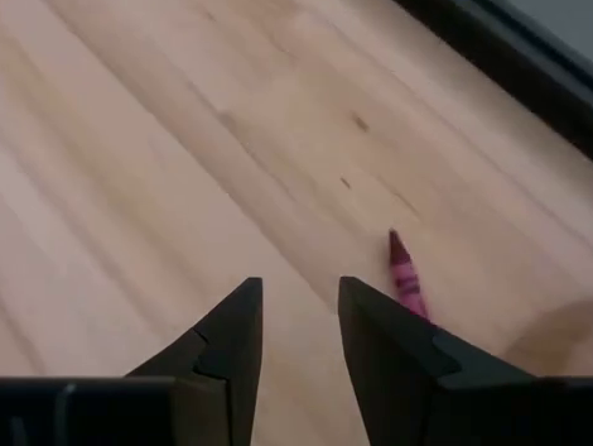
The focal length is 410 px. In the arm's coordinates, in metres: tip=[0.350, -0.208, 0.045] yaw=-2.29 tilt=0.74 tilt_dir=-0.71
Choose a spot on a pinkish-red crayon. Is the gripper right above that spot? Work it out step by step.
Pinkish-red crayon: at (401, 267)
Spot straight below the gripper: (296, 318)
Error right in the image ≈ 0.042 m
Error up in the image ≈ 0.019 m
Image right, in the arm's axes = (cos(yaw), sin(yaw)) = (cos(-2.29), sin(-2.29)) = (-0.659, -0.752)
Image up, in the arm's axes = (-sin(yaw), cos(yaw)) = (0.752, -0.659)
Move = error right × image right + error up × image up = 0.042 × (-0.659, -0.752) + 0.019 × (0.752, -0.659) = (-0.013, -0.044) m
Target = tip + move = (0.350, -0.208) + (-0.013, -0.044) = (0.337, -0.252) m
Distance to move = √((-0.013)² + (-0.044)²) = 0.046 m
Lined up (within 0.02 m)? 0.046 ≥ 0.02, so no
